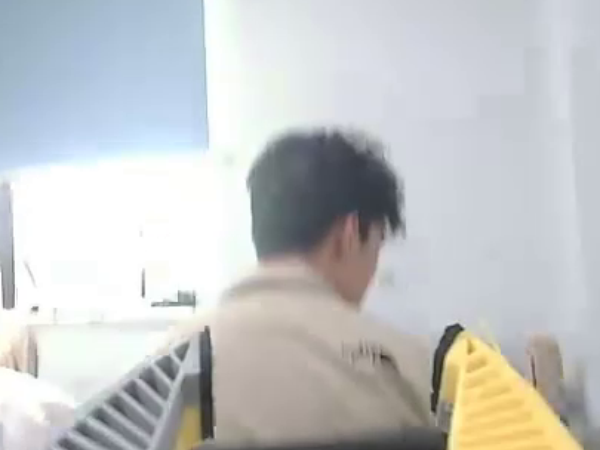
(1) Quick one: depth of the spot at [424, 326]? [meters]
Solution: 1.737 meters
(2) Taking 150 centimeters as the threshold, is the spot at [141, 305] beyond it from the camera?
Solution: Yes
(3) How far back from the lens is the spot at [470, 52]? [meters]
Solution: 1.720 meters
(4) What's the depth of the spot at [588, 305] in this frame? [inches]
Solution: 62.3 inches
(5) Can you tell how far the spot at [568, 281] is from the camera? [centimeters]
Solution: 163.2 centimeters
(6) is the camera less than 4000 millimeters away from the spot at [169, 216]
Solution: Yes
